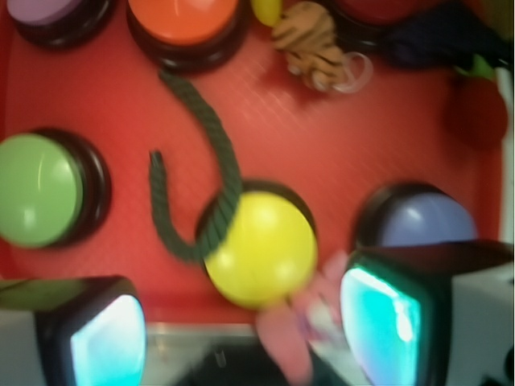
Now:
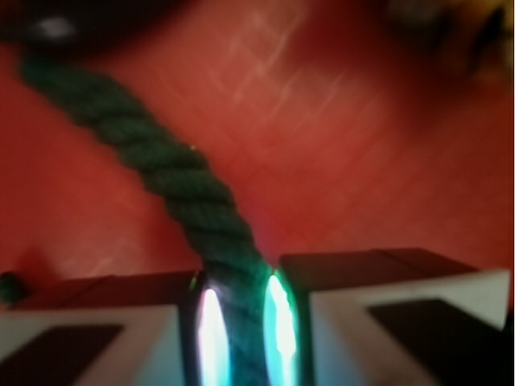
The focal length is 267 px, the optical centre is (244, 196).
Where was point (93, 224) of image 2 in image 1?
[179, 133]
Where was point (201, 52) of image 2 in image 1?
[227, 77]
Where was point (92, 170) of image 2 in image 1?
[183, 112]
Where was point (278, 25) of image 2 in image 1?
[253, 71]
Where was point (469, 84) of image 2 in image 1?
[326, 95]
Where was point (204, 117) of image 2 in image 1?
[225, 98]
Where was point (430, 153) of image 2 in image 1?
[309, 120]
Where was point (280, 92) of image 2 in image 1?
[252, 93]
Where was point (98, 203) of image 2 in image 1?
[183, 125]
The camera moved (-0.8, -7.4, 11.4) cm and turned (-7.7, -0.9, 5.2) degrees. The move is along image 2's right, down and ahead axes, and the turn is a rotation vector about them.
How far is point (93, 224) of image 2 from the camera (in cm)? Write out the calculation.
In image 1: (179, 133)
Lens distortion: small
Corrected for the turn = (179, 133) rotated by (7.7, 0.9, -5.2) degrees = (174, 100)
Shift in y = 100 - 224 = -124 px
Pixels from centre = 100 - 196 = -96 px
Depth = (focal length * move down - pixels from centre * move ahead) / shift = (267 * (-7.4) - (-96) * 11.4) / (-124) = (-1975.8 - (-1094.4)) / (-124) = -881.4 / (-124) = 7.1 cm
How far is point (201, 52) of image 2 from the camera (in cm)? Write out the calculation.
In image 1: (227, 77)
Lens distortion: small
Corrected for the turn = (227, 77) rotated by (7.7, 0.9, -5.2) degrees = (217, 33)
Shift in y = 33 - 52 = -19 px
Pixels from centre = 33 - 196 = -163 px
Depth = (focal length * move down - pixels from centre * move ahead) / shift = (267 * (-7.4) - (-163) * 11.4) / (-19) = (-1975.8 - (-1858.2)) / (-19) = -117.6 / (-19) = 6.2 cm
